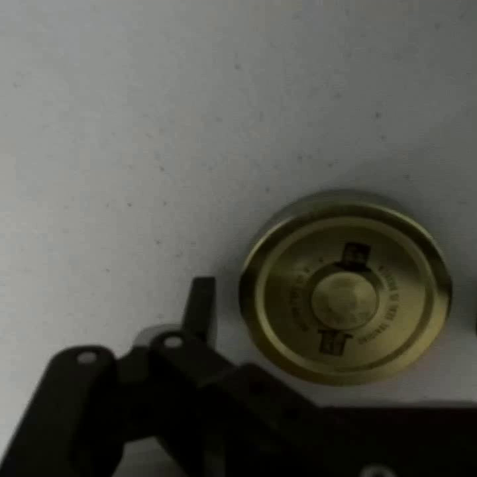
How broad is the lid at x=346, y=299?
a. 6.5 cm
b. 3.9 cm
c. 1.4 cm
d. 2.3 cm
a
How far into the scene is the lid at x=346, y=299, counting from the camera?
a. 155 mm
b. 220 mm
a
